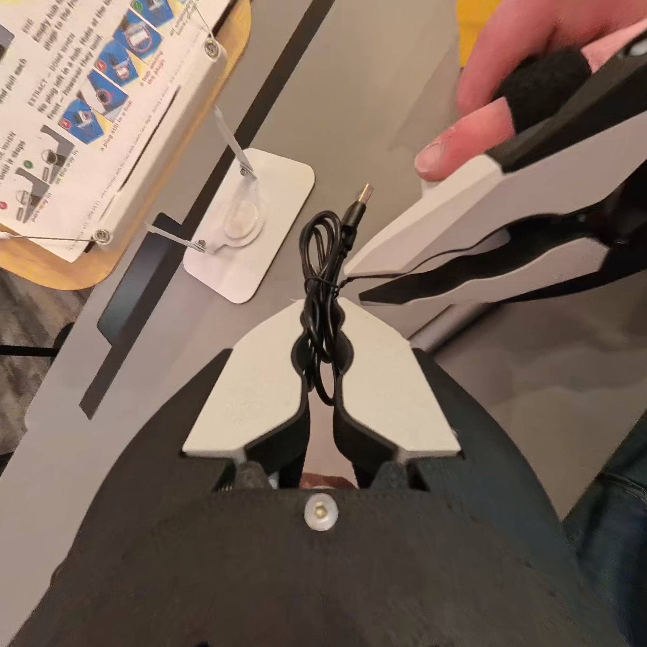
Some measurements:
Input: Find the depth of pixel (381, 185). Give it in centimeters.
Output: 34.6
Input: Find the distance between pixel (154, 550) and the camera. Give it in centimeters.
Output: 4.4
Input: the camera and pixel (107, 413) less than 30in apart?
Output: Yes.
